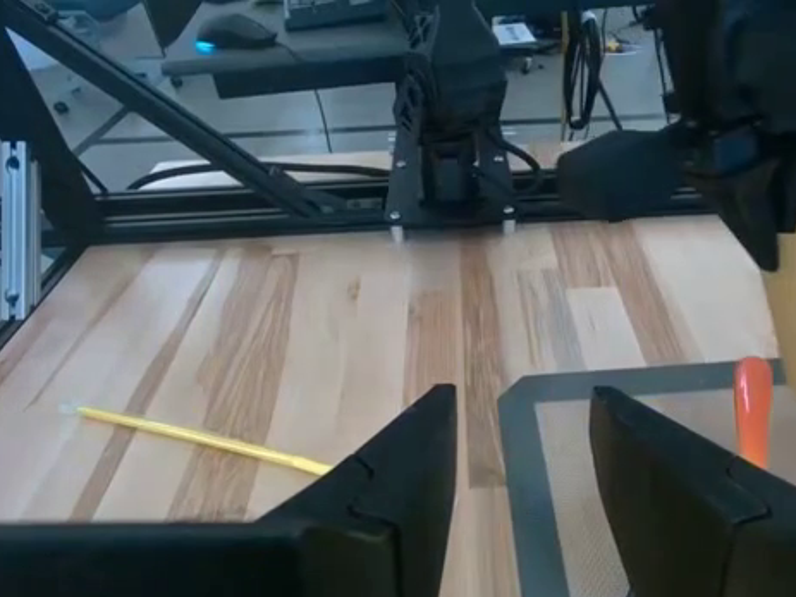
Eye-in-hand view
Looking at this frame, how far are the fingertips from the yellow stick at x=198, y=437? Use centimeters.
It's 32.2 cm.

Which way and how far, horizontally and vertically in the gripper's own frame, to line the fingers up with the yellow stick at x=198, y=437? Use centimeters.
Move 18.9 cm to the left and 14.7 cm down.

